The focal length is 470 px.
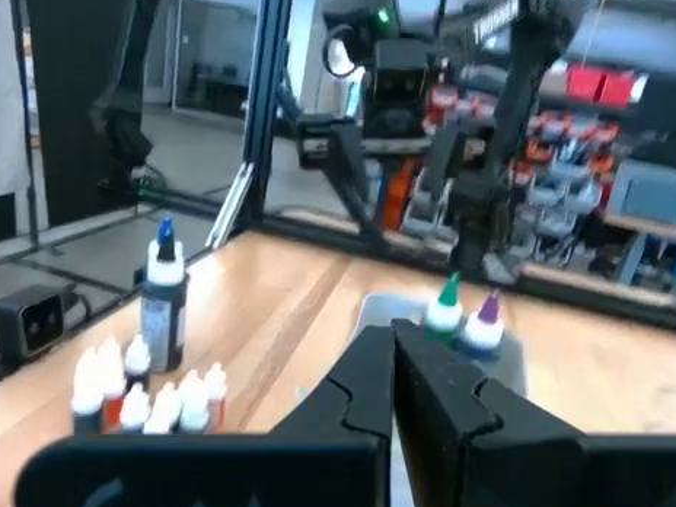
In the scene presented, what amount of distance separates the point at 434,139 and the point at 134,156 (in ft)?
1.902

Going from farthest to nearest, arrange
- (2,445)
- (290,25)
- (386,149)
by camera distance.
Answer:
(290,25)
(386,149)
(2,445)

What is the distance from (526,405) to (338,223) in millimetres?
778

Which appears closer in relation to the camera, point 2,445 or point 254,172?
point 2,445

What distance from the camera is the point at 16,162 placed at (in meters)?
2.341

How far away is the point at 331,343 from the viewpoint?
49.3 centimetres

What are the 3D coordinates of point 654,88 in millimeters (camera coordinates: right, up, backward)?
(2423, 1264, -3540)

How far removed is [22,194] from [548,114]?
102.45 inches

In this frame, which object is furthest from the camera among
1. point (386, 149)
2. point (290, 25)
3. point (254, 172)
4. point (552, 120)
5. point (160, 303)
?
point (552, 120)

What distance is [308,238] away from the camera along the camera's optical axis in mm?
770

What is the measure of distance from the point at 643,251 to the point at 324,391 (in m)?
2.702

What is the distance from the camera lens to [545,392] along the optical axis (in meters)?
0.472

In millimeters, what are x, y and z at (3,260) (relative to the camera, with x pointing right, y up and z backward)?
(-1655, -33, -2338)

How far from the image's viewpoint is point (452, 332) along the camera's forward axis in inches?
14.83

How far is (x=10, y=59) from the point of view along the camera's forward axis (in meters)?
2.164

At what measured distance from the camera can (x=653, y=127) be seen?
356.5 cm

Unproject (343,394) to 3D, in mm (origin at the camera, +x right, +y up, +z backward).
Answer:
(1, -21, -69)

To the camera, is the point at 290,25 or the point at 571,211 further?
the point at 571,211

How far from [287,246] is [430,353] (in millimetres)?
664

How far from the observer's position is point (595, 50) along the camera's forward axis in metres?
3.821

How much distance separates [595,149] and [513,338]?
1992mm

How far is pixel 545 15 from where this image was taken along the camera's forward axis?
1.993 feet

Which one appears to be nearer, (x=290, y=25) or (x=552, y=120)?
(x=290, y=25)
